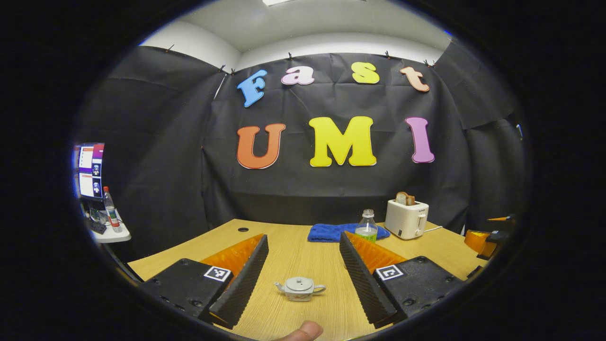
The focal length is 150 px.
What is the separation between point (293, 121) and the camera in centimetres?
77.4

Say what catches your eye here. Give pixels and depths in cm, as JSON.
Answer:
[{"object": "teapot", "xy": [299, 289], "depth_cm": 19.8}, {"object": "desk", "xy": [293, 251], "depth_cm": 45.0}]

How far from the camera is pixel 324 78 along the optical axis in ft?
2.50

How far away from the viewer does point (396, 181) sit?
0.64 metres

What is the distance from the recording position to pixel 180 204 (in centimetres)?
62.7

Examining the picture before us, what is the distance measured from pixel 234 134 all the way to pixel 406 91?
3.666 ft

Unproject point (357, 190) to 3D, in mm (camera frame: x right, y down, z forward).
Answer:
(260, 83, 668)

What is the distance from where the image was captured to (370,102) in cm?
69.9

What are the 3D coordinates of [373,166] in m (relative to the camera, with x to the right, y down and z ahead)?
(0.342, -0.044, 0.666)

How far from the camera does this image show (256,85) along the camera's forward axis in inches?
32.82

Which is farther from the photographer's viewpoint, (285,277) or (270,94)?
(270,94)

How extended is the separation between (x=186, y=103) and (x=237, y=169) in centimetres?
61.3

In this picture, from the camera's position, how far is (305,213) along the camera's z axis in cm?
71.0

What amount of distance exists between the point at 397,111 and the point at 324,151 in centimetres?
52.4

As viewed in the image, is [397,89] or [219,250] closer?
[219,250]

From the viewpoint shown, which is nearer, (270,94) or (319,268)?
(319,268)

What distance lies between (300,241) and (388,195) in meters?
0.47

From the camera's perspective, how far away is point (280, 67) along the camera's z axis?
83.5 centimetres
